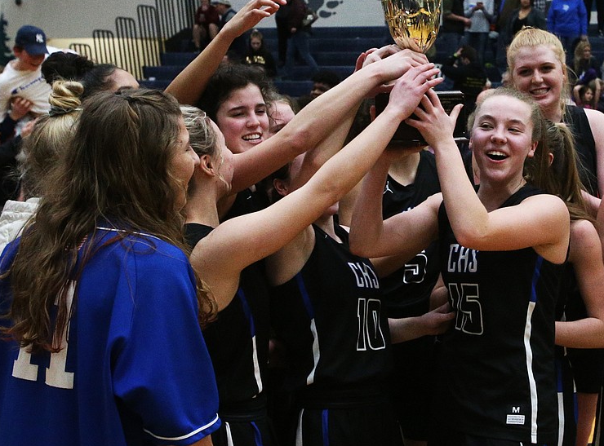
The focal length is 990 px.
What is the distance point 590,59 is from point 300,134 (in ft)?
36.6

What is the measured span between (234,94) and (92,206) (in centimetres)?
109

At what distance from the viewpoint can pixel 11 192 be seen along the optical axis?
5.63 metres

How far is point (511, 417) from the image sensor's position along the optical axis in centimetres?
254

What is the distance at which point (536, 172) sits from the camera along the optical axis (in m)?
2.84

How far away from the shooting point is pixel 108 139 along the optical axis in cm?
188

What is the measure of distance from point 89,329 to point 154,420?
207 millimetres

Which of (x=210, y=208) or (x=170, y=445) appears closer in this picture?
(x=170, y=445)

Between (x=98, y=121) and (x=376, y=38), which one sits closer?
(x=98, y=121)

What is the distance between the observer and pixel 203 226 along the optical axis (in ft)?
7.76

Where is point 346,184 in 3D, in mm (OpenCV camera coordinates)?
(102, -88, 2257)

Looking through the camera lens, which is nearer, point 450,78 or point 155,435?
point 155,435

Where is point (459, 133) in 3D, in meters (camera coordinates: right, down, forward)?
(0.51, -0.29, 3.20)

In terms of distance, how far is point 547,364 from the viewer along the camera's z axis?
2.59 meters

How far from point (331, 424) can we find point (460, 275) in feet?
1.72

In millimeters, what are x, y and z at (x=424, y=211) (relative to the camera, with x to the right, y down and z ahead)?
(350, -33, 2810)

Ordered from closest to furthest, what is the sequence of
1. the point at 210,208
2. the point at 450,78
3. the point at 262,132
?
1. the point at 210,208
2. the point at 262,132
3. the point at 450,78

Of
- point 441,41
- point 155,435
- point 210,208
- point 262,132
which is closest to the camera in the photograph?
point 155,435

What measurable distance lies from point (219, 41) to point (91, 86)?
45 cm

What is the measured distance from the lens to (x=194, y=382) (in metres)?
1.82

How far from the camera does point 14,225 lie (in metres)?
2.52

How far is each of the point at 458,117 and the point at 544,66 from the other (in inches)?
19.2

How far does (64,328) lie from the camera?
1847 mm
